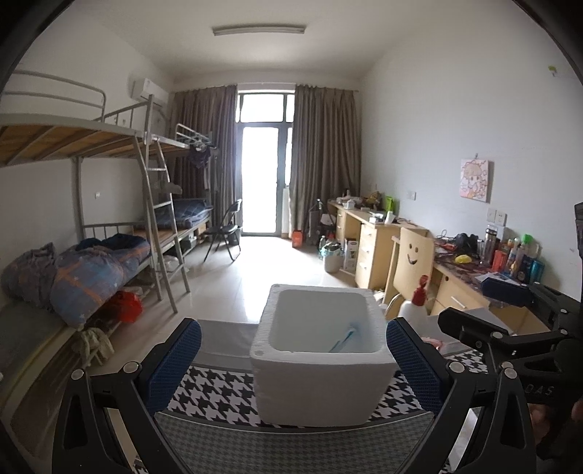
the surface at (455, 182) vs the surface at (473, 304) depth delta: 0.66 metres
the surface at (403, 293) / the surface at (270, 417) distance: 1.25 metres
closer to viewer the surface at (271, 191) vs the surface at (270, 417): the surface at (270, 417)
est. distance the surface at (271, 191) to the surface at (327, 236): 1.30 metres
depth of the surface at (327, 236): 3.12 metres
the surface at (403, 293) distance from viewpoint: 1.28 metres
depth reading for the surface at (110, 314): 1.23 metres
